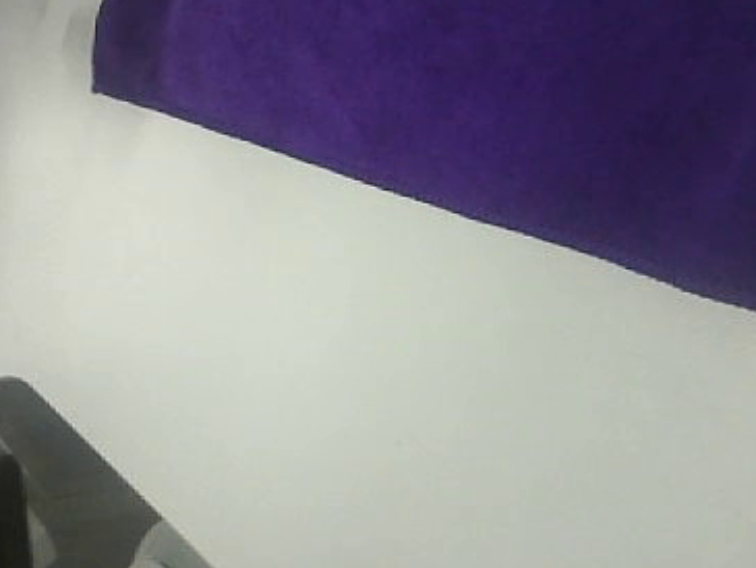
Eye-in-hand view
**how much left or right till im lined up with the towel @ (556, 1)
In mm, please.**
41 millimetres to the right.

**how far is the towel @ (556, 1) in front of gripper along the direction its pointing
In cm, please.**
17.2 centimetres.

